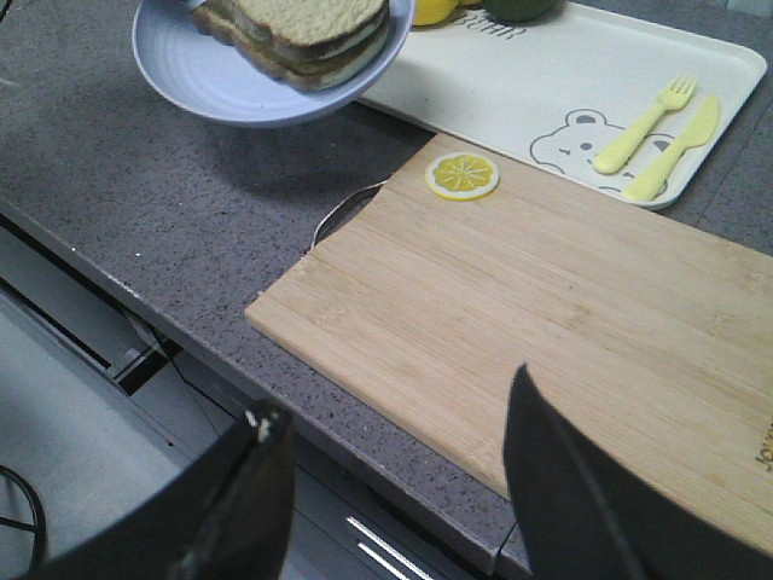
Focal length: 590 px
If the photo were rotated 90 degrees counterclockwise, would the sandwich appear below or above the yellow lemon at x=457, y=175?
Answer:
below
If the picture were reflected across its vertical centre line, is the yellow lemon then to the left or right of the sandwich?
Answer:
left
